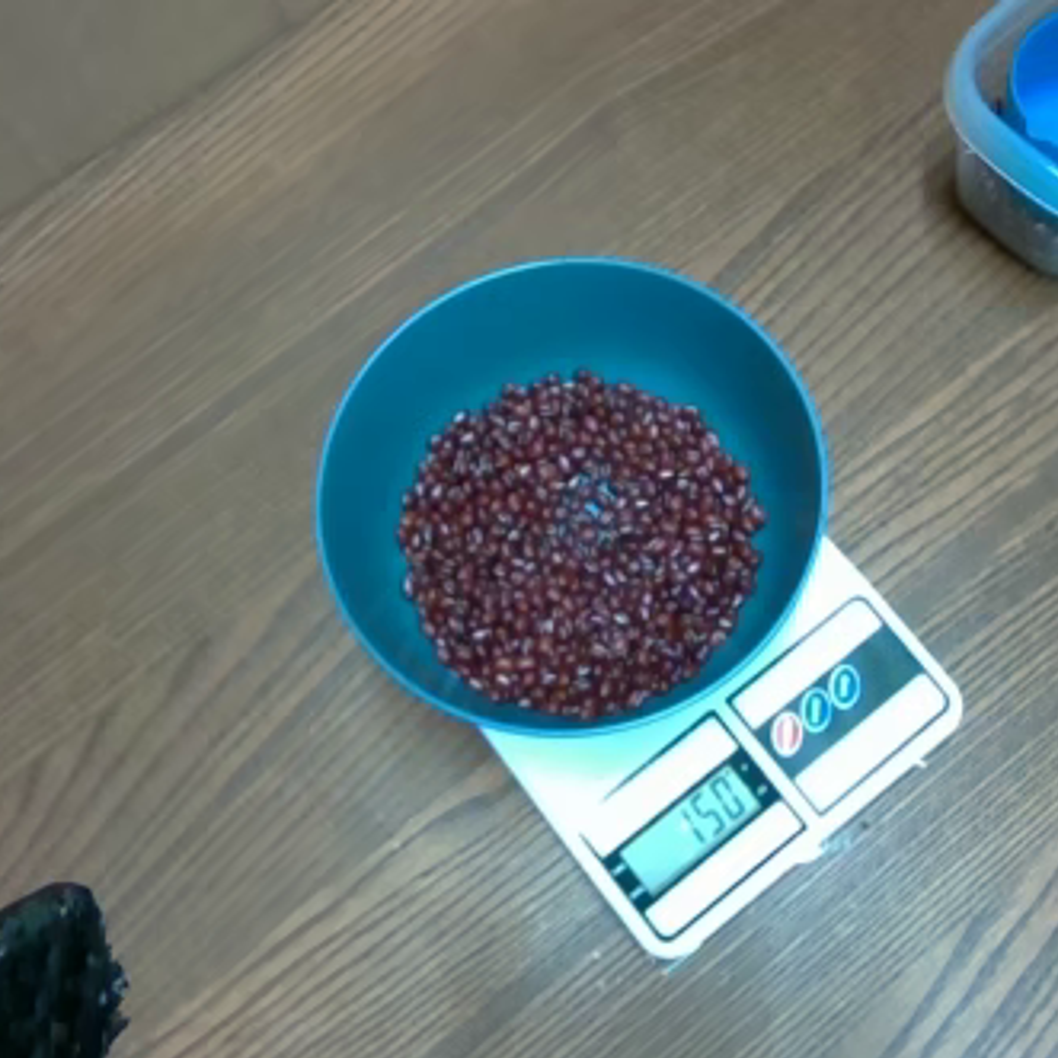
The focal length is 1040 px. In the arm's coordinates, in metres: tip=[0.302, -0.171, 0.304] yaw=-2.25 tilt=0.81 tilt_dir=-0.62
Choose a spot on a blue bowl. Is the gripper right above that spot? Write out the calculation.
Blue bowl: at (612, 318)
Spot straight below the gripper: (661, 952)
Offset right in the image ≈ -0.016 m
Offset up in the image ≈ 0.221 m
Image right, in the arm's axes = (cos(yaw), sin(yaw)) = (cos(-2.25), sin(-2.25)) = (-0.628, -0.778)
Image up, in the arm's axes = (-sin(yaw), cos(yaw)) = (0.778, -0.628)
Move = offset right × image right + offset up × image up = -0.016 × (-0.628, -0.778) + 0.221 × (0.778, -0.628) = (0.182, -0.126) m
Goal = tip + move = (0.302, -0.171) + (0.182, -0.126) = (0.484, -0.297) m
Length of the move = √(0.182² + (-0.126)²) = 0.221 m
Lined up (within 0.02 m)? 0.221 ≥ 0.02, so no
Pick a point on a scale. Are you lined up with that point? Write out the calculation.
Scale: at (698, 800)
Spot straight below the gripper: (661, 952)
Offset right in the image ≈ 0.014 m
Offset up in the image ≈ 0.054 m
Image right, in the arm's axes = (cos(yaw), sin(yaw)) = (cos(-2.25), sin(-2.25)) = (-0.628, -0.778)
Image up, in the arm's axes = (-sin(yaw), cos(yaw)) = (0.778, -0.628)
Move = offset right × image right + offset up × image up = 0.014 × (-0.628, -0.778) + 0.054 × (0.778, -0.628) = (0.033, -0.045) m
Goal = tip + move = (0.302, -0.171) + (0.033, -0.045) = (0.335, -0.216) m
Length of the move = √(0.033² + (-0.045)²) = 0.056 m
Lined up (within 0.02 m)? 0.056 ≥ 0.02, so no
